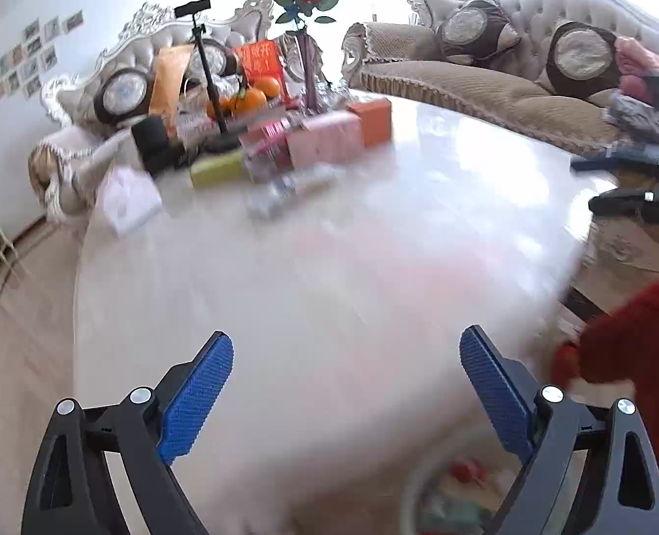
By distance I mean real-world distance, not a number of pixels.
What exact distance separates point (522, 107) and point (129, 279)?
3.524 feet

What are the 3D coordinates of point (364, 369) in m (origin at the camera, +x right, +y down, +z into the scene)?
(0.022, 0.066, 0.187)

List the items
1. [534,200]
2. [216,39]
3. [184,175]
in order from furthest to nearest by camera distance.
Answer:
1. [216,39]
2. [184,175]
3. [534,200]

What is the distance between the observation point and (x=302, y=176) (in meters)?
0.379

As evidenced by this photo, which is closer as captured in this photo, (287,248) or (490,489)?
(490,489)

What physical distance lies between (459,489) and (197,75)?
1.946 metres

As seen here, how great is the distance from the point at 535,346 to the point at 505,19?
163.0cm

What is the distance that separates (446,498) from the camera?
4.65 inches

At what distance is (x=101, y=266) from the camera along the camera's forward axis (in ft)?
1.083

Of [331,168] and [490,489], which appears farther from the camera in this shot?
[331,168]

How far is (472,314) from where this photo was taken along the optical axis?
7.89 inches

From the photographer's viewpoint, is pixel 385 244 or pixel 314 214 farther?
pixel 314 214

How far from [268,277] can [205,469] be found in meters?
0.168

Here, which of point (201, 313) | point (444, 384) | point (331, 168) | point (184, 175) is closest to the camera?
point (444, 384)

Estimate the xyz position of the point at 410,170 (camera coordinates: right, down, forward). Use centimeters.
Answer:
(10.4, -12.5, 36.4)

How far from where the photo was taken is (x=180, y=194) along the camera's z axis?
17.07 inches

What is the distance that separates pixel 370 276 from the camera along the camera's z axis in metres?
0.244

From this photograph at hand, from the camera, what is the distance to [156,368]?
20.6cm

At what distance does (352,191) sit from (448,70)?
3.349 ft

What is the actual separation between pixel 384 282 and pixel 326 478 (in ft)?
0.499

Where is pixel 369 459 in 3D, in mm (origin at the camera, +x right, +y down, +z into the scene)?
(21, 109, 145)

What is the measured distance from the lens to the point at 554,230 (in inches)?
9.61

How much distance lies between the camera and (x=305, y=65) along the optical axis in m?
0.547
